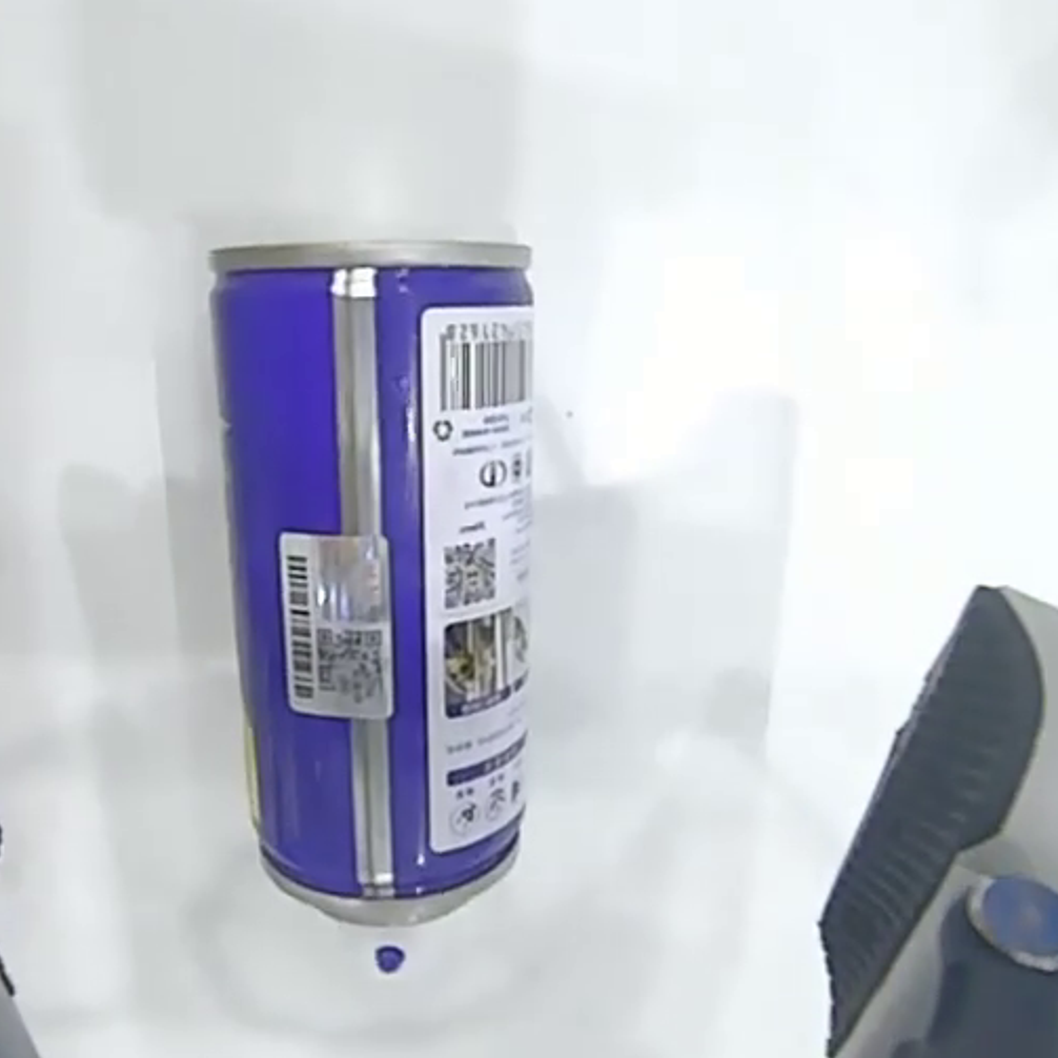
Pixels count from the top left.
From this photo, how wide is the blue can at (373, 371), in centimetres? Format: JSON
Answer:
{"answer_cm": 4.1}
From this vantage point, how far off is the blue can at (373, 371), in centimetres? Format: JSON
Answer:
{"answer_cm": 12.6}
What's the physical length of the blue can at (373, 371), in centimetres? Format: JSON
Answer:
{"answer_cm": 9.7}
